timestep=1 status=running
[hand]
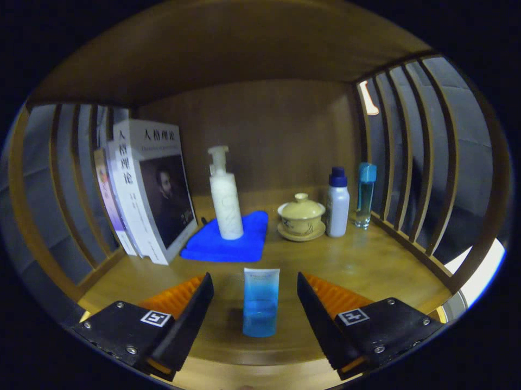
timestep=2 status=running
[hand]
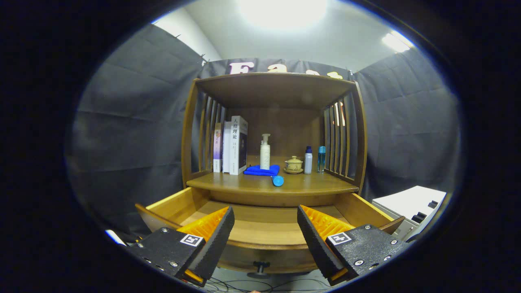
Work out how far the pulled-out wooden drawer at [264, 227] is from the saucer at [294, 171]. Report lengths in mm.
approx. 310 millimetres
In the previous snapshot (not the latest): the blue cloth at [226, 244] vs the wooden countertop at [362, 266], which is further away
the blue cloth
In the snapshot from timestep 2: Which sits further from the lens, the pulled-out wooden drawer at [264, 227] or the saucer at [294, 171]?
the saucer
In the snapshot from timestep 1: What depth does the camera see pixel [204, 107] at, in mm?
approx. 325 millimetres
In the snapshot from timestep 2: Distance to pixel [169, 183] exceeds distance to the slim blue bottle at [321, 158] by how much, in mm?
approx. 203 millimetres
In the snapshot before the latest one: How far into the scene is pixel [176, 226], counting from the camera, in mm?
approx. 299 millimetres
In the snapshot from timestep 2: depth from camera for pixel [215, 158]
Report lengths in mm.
approx. 539 millimetres
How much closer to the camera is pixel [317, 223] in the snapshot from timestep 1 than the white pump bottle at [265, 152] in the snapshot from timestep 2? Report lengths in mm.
288 millimetres
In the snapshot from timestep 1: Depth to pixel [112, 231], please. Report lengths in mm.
approx. 246 millimetres
